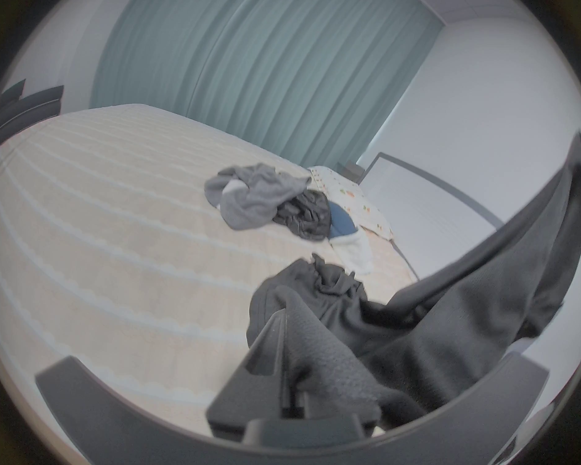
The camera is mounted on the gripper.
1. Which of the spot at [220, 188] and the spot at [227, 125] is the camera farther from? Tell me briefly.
The spot at [227, 125], by depth.
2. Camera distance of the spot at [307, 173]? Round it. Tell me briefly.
About 1.11 metres from the camera.
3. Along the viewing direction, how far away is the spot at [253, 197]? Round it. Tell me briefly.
It's roughly 0.33 metres from the lens.
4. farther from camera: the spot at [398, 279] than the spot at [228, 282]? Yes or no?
Yes.
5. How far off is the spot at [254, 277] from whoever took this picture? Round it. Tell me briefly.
About 0.26 metres.
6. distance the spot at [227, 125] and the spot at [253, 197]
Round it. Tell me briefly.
That's roughly 1.37 metres.
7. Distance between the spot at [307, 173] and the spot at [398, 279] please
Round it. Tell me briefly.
Roughly 0.89 metres.
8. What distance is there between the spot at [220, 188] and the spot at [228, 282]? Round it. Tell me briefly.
Just about 0.24 metres.
